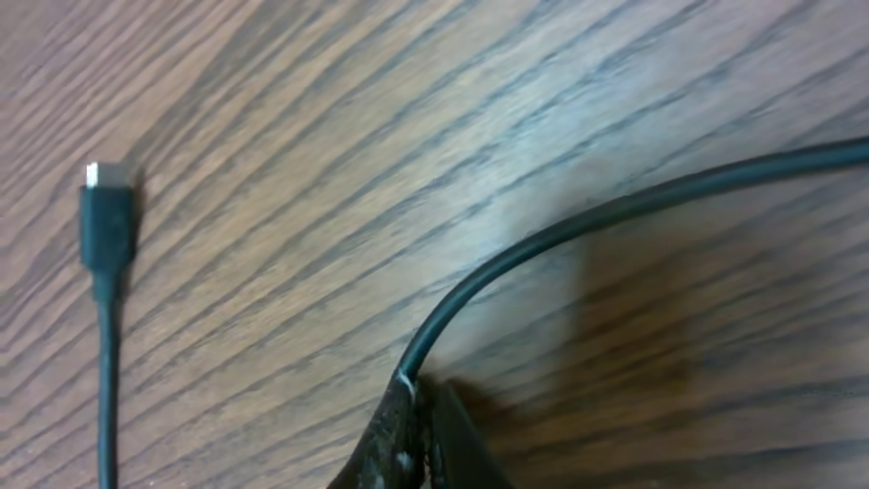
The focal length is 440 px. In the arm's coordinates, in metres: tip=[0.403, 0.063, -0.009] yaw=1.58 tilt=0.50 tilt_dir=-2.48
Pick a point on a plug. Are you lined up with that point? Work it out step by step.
Plug: at (107, 224)
Going straight down, the gripper lands at: (435, 397)
Gap right in the picture ≈ -0.095 m
Gap up in the picture ≈ 0.039 m
Picture right, in the arm's axes = (cos(yaw), sin(yaw)) = (cos(1.58), sin(1.58)) = (-0.009, 1.000)
Picture up, in the arm's axes = (-sin(yaw), cos(yaw)) = (-1.000, -0.009)
Move = gap right · picture right + gap up · picture up = -0.095 · (-0.009, 1.000) + 0.039 · (-1.000, -0.009) = (-0.038, -0.095) m
New position = tip + move = (0.403, 0.063) + (-0.038, -0.095) = (0.365, -0.032) m
Distance to move = √((-0.038)² + (-0.095)²) = 0.102 m
Lined up (within 0.02 m)? 0.102 ≥ 0.02, so no
